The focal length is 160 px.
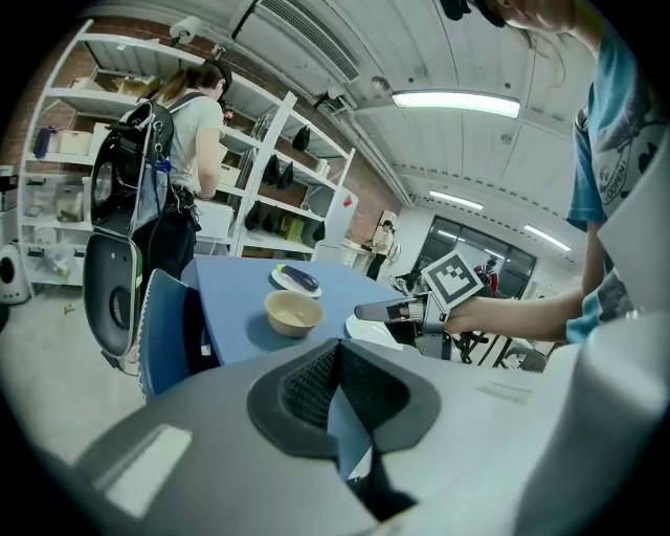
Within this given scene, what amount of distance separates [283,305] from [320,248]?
1827 millimetres

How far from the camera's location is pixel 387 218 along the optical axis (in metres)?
4.04

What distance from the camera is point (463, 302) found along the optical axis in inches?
7.20

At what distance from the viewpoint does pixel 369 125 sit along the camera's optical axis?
6.836 feet

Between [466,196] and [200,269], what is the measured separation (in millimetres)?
4631

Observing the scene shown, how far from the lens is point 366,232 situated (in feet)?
12.96

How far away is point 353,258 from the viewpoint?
9.654ft

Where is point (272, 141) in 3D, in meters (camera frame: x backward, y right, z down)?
(-1.042, -0.524, -1.013)

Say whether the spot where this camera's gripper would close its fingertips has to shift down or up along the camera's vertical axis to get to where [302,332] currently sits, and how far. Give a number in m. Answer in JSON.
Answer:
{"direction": "down", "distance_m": 0.066}

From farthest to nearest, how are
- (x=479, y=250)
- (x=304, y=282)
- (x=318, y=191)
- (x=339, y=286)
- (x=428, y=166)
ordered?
1. (x=479, y=250)
2. (x=428, y=166)
3. (x=318, y=191)
4. (x=339, y=286)
5. (x=304, y=282)

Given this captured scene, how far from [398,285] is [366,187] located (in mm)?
2629

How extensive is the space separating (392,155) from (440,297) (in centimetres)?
366.6

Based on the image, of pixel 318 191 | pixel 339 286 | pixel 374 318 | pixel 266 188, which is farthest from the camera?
pixel 318 191

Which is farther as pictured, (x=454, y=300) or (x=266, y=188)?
(x=266, y=188)

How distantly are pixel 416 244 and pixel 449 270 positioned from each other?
17.136 ft

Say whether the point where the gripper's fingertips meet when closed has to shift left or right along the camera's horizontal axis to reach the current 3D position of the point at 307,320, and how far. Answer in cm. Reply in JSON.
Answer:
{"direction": "left", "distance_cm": 7.0}

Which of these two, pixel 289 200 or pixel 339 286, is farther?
pixel 289 200

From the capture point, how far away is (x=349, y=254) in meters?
2.81

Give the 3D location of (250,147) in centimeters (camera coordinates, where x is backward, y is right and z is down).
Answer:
(-106.4, -73.7, -101.6)

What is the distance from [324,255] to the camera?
2235 mm

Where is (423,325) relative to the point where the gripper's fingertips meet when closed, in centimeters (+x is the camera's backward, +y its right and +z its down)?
(-8.0, 10.8, 2.7)

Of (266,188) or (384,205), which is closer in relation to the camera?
(266,188)

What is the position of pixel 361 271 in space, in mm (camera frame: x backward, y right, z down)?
(-3470, 551, 136)

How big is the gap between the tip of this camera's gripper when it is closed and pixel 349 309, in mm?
357

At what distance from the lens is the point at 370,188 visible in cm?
326.6

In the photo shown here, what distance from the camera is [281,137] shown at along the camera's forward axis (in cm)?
154.4

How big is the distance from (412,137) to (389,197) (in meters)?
2.12
